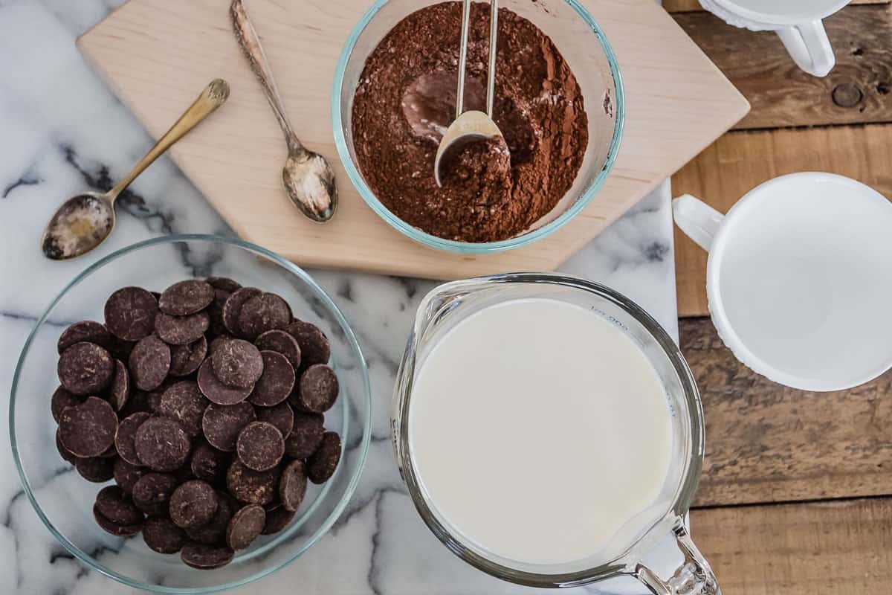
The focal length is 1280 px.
Query: how far is it the white mug handle at column 809, row 47 to the dark chocolate disc at column 88, row 428
Result: It comes to 40.4 cm.
Query: For this image, determine the depth of the dark chocolate disc at column 88, row 428.
Result: The camera is 59.4 cm from the dark chocolate disc at column 88, row 428.
Query: What distance is the white mug handle at column 809, row 47 from the camera at?
Result: Looks like 65.8 cm.
Query: Need depth of the vintage silver spoon at column 99, row 207 from the camera.
Result: The camera is 65.1 cm from the vintage silver spoon at column 99, row 207.
